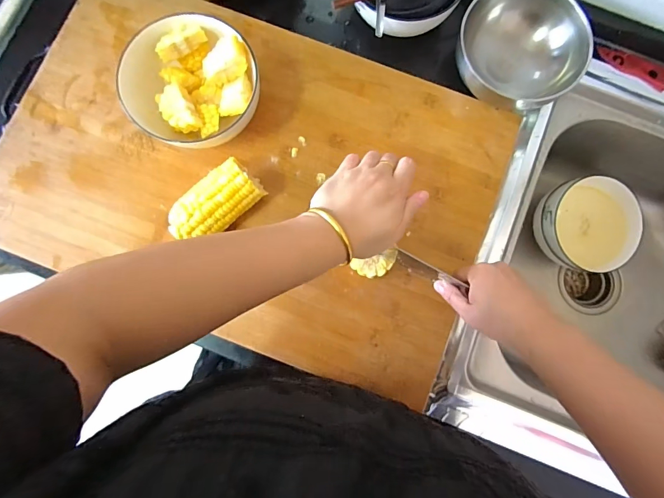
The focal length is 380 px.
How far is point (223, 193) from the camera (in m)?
0.418
